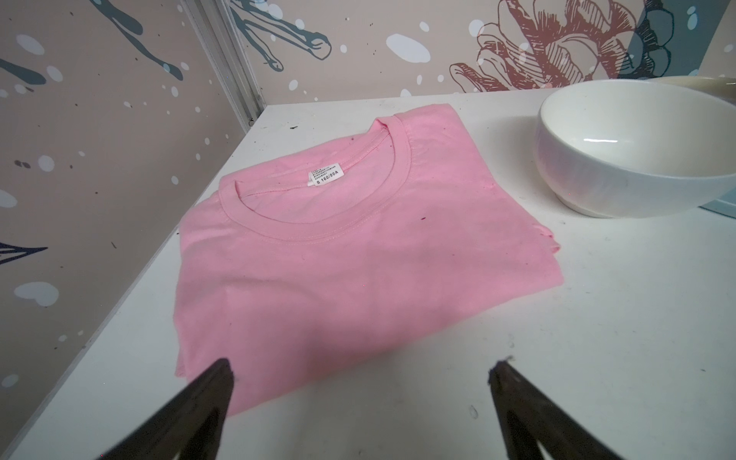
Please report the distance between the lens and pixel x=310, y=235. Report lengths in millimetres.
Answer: About 215 millimetres from the camera.
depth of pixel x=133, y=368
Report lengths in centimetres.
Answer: 17.9 centimetres or so.
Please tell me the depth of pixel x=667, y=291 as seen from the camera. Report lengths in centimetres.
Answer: Around 16.5 centimetres.
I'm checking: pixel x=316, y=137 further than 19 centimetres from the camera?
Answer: yes
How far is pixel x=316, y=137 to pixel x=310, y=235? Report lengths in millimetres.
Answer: About 172 millimetres apart.
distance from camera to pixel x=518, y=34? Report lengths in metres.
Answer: The depth is 0.331 metres.
